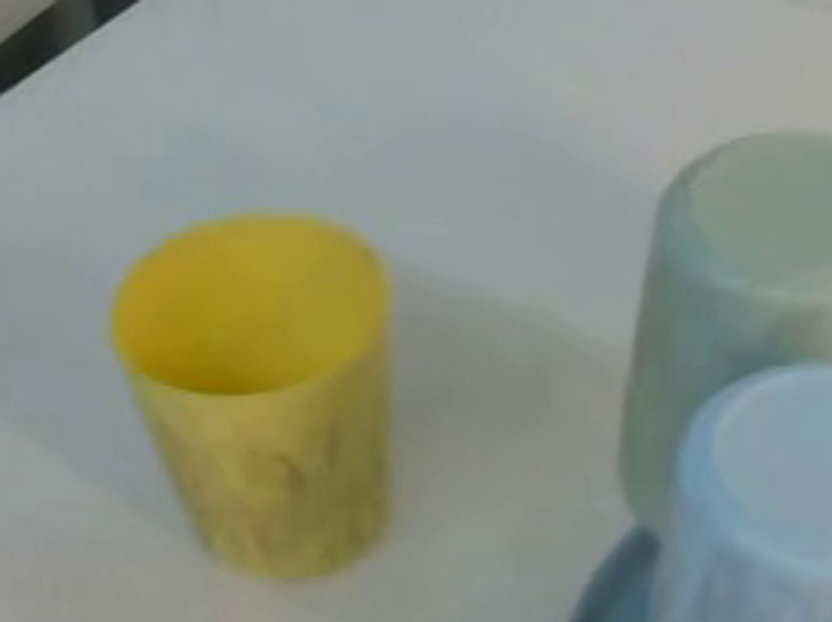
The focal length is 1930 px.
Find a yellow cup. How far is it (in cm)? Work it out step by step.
Position in the image: (250, 323)
Opposite edges: (250, 218), (250, 569)
Size in pixels = 569 - 218 = 351 px
Real size ≈ 9.9 cm
Distance = focal length × real size / size in pixels = 1930 × 9.9 / 351 = 54.4 cm
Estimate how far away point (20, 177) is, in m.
0.729
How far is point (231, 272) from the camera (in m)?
0.541
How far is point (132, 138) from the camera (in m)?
0.732
